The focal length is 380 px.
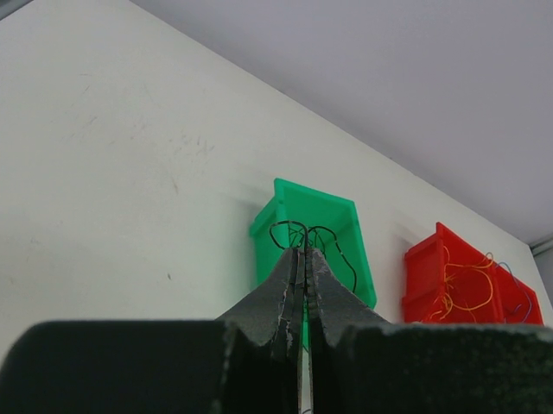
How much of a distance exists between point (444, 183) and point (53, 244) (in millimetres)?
750

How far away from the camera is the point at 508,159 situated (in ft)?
2.464

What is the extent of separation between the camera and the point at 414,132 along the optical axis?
29.14 inches

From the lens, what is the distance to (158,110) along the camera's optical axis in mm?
533

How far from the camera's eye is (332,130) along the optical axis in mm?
730

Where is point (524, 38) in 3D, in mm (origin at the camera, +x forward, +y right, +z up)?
(581, 408, 279)

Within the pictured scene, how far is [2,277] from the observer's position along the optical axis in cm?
33.4

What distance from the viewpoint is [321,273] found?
4.33 inches

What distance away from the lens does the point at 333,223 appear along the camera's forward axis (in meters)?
0.509

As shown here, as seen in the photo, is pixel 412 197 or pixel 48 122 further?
pixel 412 197

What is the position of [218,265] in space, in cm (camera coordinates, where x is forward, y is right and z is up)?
(43.9, -6.6, -6.7)

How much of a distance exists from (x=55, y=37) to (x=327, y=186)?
1.421 ft

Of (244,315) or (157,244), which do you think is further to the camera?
(157,244)

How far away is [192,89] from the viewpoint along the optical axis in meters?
0.593

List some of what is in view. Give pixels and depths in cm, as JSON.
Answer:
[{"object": "green bin", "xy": [345, 216], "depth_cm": 48.9}]

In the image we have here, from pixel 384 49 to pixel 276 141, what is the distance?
0.247 metres

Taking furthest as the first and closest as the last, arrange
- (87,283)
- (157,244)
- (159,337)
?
1. (157,244)
2. (87,283)
3. (159,337)

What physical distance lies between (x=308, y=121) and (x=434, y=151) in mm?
280
